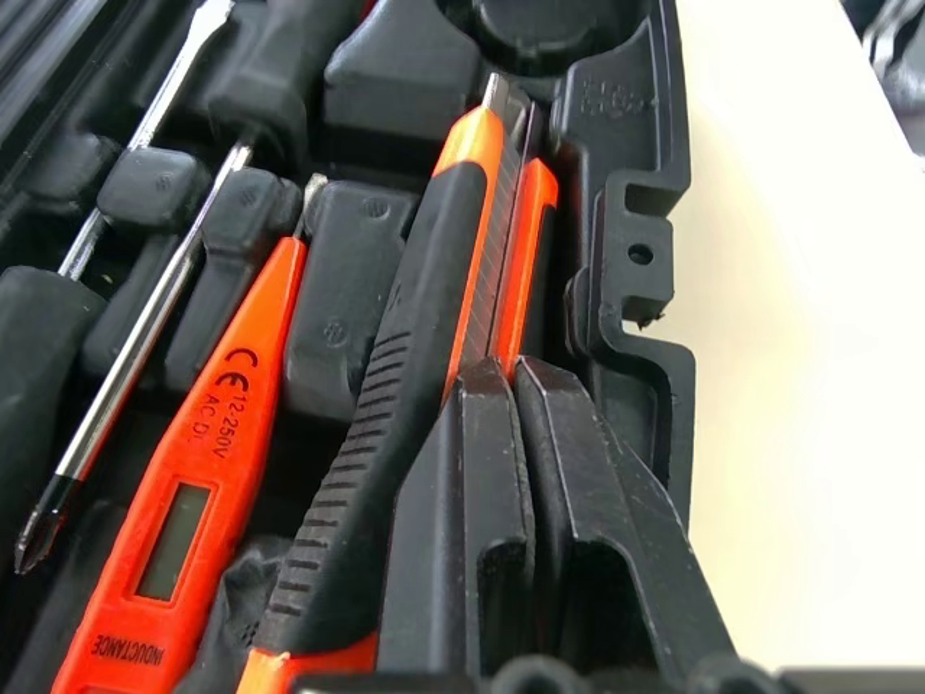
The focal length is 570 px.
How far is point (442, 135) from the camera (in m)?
0.13
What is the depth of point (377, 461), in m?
0.08
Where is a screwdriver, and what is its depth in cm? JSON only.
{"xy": [136, 639], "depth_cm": 8.2}
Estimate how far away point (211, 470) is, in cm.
9.3
